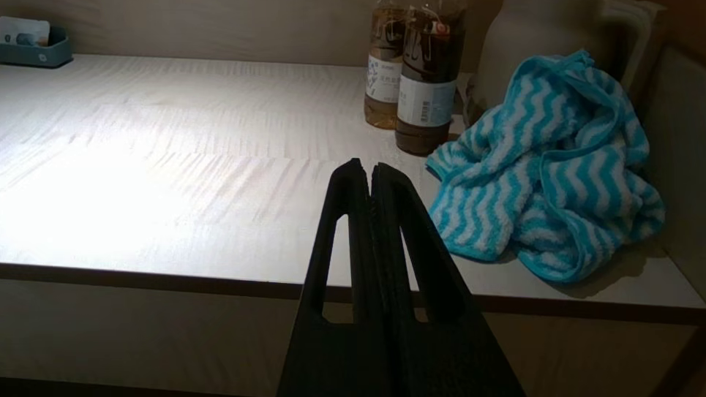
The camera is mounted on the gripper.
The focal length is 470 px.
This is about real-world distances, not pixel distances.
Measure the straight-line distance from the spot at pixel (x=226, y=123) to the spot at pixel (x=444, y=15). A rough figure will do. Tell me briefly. About 31 cm.
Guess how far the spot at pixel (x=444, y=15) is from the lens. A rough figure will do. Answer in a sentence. Its depth is about 50 cm.
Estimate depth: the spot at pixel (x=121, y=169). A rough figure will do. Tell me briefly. 53 cm from the camera.
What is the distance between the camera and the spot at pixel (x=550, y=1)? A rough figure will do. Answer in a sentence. It's roughly 48 cm from the lens.
